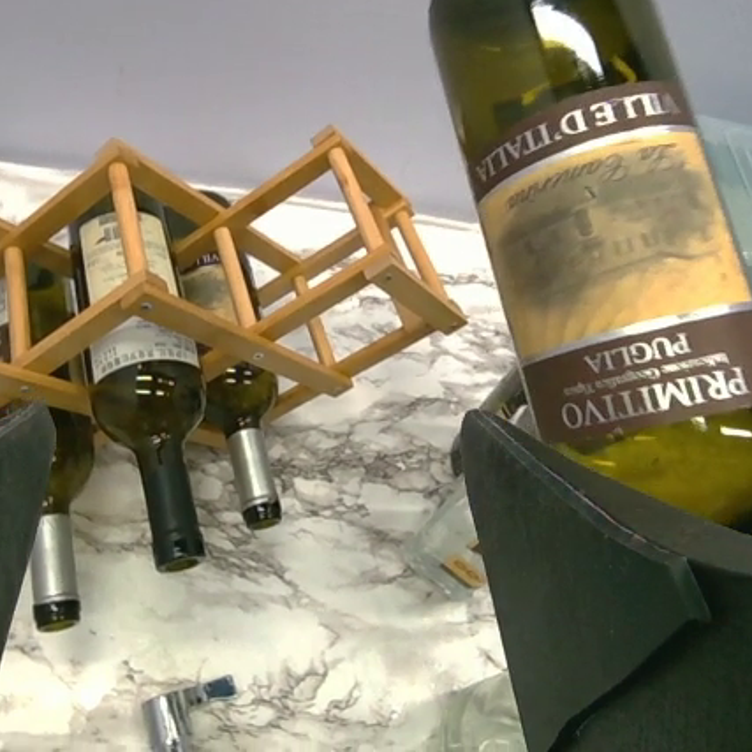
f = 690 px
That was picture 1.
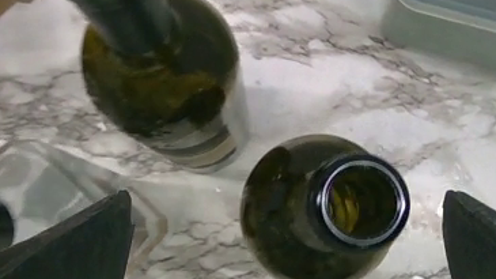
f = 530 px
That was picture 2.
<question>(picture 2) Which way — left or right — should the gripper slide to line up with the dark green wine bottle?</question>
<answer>left</answer>
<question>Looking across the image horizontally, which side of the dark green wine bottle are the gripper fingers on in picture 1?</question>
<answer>right</answer>
